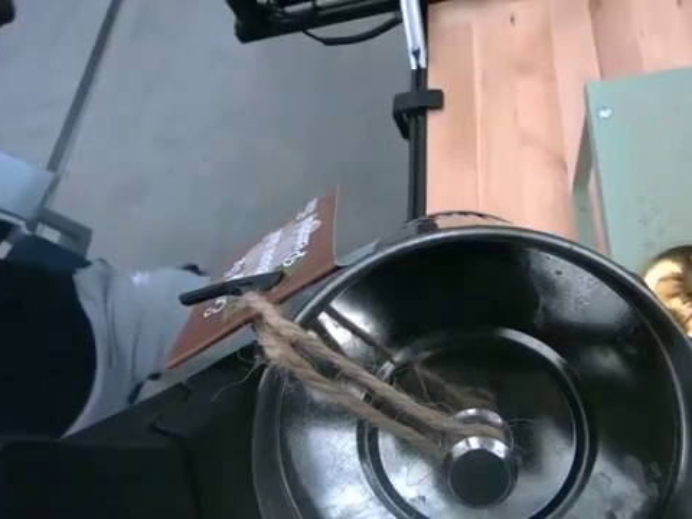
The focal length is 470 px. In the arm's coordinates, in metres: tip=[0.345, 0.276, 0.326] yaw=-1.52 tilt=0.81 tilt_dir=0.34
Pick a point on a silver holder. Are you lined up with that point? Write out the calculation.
Silver holder: pixel (483, 389)
Where the gripper would land if lowered straight down: (459, 342)
Error right in the image ≈ 0.008 m
Error up in the image ≈ -0.014 m
Image right, in the arm's axes = (cos(yaw), sin(yaw)) = (cos(-1.52), sin(-1.52)) = (0.051, -0.999)
Image up, in the arm's axes = (-sin(yaw), cos(yaw)) = (0.999, 0.051)
Move = error right × image right + error up × image up = 0.008 × (0.051, -0.999) + (-0.014) × (0.999, 0.051) = (-0.014, -0.009) m
Target = tip + move = (0.345, 0.276) + (-0.014, -0.009) = (0.331, 0.267) m
Length of the move = √((-0.014)² + (-0.009)²) = 0.017 m
Lined up (within 0.02 m)? 0.017 < 0.02, so yes
